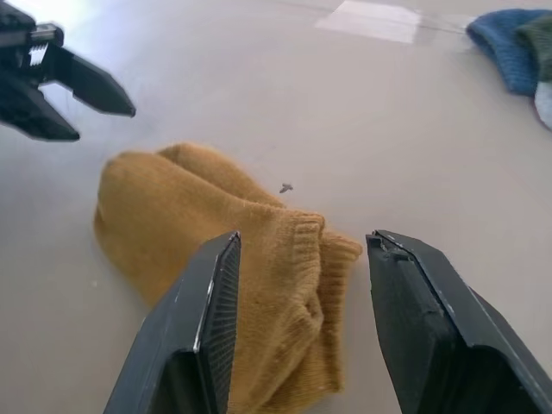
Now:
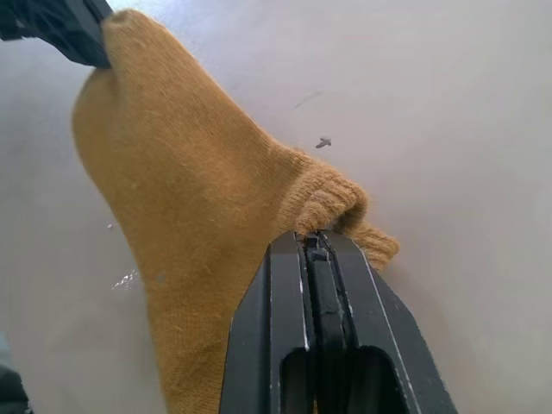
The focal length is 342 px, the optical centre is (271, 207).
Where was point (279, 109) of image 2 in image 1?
[240, 162]
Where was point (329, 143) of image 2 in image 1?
[290, 188]
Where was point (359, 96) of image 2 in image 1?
[306, 145]
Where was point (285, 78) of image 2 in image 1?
[239, 135]
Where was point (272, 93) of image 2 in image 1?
[231, 149]
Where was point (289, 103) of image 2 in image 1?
[247, 157]
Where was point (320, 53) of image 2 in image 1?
[266, 112]
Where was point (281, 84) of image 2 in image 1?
[237, 140]
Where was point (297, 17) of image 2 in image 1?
[240, 82]
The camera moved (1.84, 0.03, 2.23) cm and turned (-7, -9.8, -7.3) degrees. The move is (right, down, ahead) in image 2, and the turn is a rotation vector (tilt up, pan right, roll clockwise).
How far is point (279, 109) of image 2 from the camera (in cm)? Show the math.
Match in image 1: (240, 162)
Lens distortion: small
With the camera's turn undone = (240, 162) rotated by (7, 9.8, 7.3) degrees = (307, 119)
Shift in x = 307 − 279 = 28 px
Pixels from centre = 307 − 271 = 36 px
Depth = (focal length × move right − pixels from centre × move ahead) ÷ shift = (342 × 1.84 − 36 × 2.23) ÷ 28 = (629.28 − 80.28) ÷ 28 = 549 ÷ 28 = 19.6 cm
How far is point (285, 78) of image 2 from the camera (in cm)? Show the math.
Match in image 1: (239, 135)
Lens distortion: small
With the camera's turn undone = (239, 135) rotated by (7, 9.8, 7.3) degrees = (310, 90)
Shift in x = 310 − 285 = 25 px
Pixels from centre = 310 − 271 = 39 px
Depth = (focal length × move right − pixels from centre × move ahead) ÷ shift = (342 × 1.84 − 39 × 2.23) ÷ 25 = (629.28 − 86.97) ÷ 25 = 542.31 ÷ 25 = 21.7 cm
